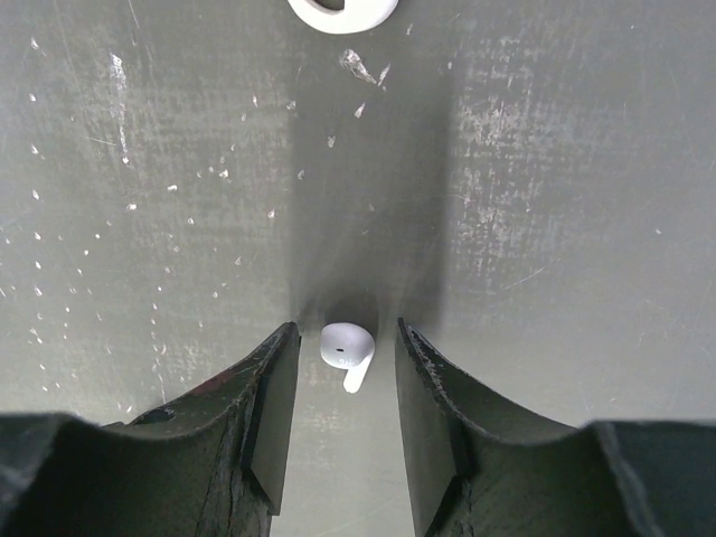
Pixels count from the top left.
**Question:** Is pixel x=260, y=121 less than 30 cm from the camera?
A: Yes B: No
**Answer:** A

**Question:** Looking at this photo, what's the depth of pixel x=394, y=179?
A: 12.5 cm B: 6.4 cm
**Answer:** A

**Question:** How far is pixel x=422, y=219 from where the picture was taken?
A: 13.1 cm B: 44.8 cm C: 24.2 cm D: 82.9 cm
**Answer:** A

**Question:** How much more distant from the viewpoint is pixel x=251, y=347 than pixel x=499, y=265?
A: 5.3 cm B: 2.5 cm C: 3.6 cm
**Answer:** B

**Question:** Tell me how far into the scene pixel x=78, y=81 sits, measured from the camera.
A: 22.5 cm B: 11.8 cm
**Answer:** B

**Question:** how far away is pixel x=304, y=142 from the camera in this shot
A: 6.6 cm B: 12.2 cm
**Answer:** B

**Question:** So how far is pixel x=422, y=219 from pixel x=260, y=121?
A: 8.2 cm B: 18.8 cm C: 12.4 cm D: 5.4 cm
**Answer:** D

